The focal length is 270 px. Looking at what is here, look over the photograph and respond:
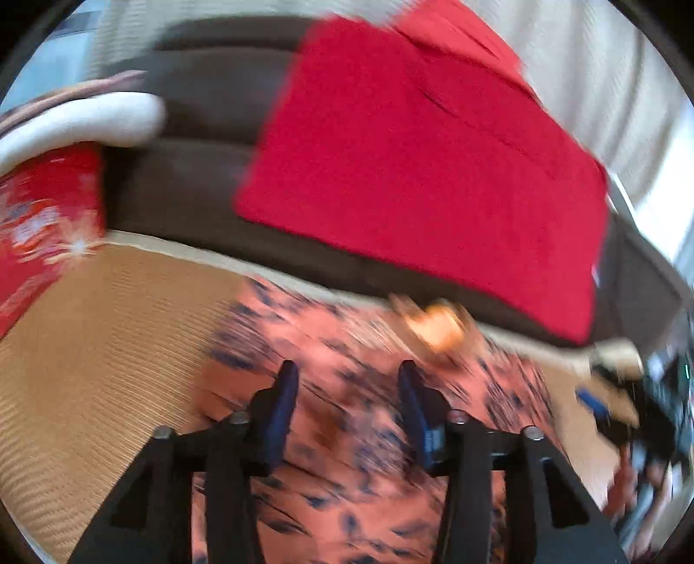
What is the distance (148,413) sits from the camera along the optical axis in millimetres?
181

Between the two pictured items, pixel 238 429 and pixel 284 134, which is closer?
pixel 238 429

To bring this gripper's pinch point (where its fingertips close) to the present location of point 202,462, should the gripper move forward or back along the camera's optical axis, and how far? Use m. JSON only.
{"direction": "back", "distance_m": 0.069}

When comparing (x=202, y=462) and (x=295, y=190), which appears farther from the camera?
(x=295, y=190)

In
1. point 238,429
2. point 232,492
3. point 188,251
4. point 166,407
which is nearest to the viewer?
point 232,492

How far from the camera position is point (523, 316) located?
498 millimetres

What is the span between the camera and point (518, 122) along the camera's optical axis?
0.41 meters

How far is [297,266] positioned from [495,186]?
0.42 m

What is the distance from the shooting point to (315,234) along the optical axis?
43.1 cm

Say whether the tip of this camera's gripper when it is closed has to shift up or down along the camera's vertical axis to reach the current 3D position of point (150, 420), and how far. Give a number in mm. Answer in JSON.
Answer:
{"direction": "down", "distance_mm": 80}

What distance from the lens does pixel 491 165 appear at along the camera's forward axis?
42.8 cm

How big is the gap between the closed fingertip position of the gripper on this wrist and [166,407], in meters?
0.19

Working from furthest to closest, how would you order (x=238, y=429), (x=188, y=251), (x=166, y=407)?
(x=188, y=251) → (x=166, y=407) → (x=238, y=429)

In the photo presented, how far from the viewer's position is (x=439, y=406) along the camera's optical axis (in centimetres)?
8.5

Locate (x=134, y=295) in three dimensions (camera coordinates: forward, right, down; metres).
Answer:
(0.267, -0.272, 0.000)

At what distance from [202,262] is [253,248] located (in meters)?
0.10

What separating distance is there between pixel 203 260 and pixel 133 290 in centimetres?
12.0

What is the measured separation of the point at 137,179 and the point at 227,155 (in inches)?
7.70

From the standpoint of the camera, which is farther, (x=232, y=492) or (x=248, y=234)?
(x=248, y=234)

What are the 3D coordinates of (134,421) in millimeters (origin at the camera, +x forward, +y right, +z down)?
(169, -195, 117)

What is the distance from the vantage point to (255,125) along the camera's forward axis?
0.40 meters

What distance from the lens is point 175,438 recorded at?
6.4 centimetres

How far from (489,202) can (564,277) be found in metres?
0.30

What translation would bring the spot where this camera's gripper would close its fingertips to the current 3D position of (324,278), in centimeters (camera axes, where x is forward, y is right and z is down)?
(32.4, -3.3, -6.4)

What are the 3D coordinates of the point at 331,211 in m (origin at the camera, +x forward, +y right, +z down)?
(0.427, -0.021, -0.139)

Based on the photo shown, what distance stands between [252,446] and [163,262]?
371 millimetres

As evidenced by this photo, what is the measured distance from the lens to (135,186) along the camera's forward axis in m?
0.36
